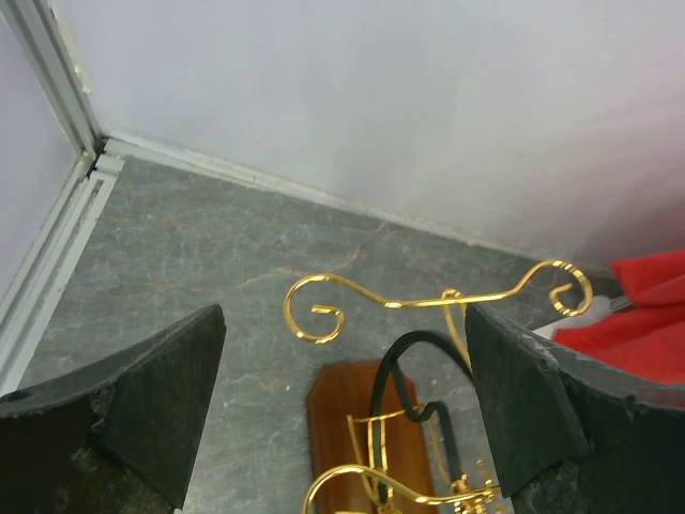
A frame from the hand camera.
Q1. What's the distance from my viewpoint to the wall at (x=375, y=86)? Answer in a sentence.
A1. Measured from the camera, the wall at (x=375, y=86) is 437 millimeters away.

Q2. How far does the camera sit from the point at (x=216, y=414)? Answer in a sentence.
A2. The distance between the lens and the point at (x=216, y=414) is 468 millimeters.

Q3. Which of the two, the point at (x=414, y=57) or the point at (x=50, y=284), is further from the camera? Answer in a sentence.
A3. Of the point at (x=414, y=57) and the point at (x=50, y=284), the one sitting further away is the point at (x=50, y=284).

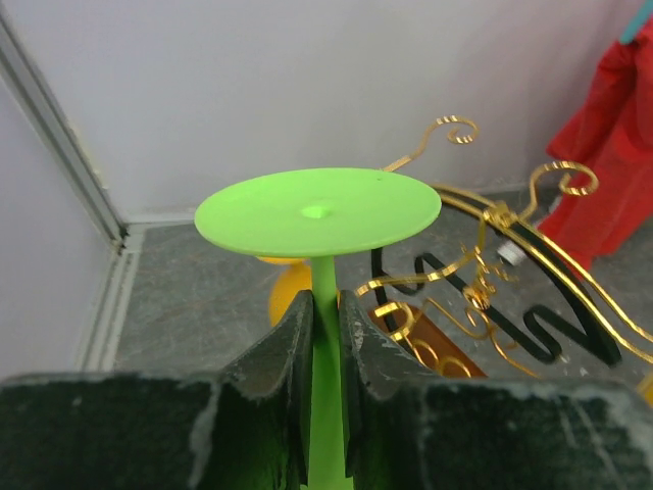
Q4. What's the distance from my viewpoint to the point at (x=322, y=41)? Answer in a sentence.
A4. Measured from the camera, the point at (x=322, y=41) is 513 millimeters away.

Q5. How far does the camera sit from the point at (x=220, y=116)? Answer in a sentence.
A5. The distance between the lens and the point at (x=220, y=116) is 580 millimeters.

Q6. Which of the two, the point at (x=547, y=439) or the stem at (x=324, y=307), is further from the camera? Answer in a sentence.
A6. Of the point at (x=547, y=439) and the stem at (x=324, y=307), the one sitting further away is the stem at (x=324, y=307).

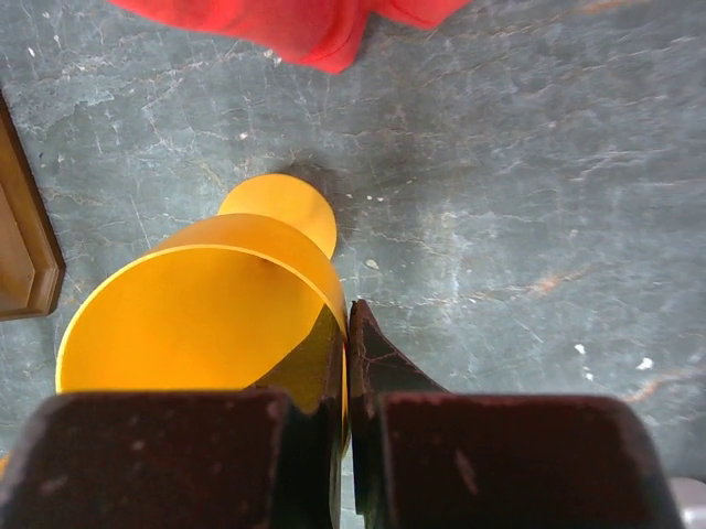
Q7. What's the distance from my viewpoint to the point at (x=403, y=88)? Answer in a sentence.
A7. Measured from the camera, the point at (x=403, y=88) is 267 millimeters away.

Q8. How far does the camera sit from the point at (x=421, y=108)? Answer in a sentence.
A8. The distance between the lens and the point at (x=421, y=108) is 269 millimeters.

